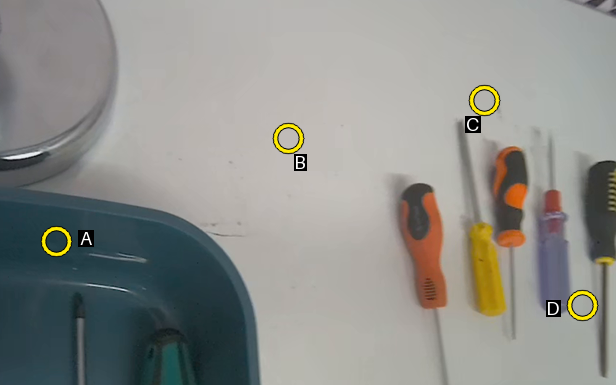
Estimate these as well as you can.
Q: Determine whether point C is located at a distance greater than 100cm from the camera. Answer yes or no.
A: No.
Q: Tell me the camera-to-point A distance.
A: About 20.1cm.
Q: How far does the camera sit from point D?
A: About 48.0cm.
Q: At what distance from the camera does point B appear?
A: About 36.0cm.
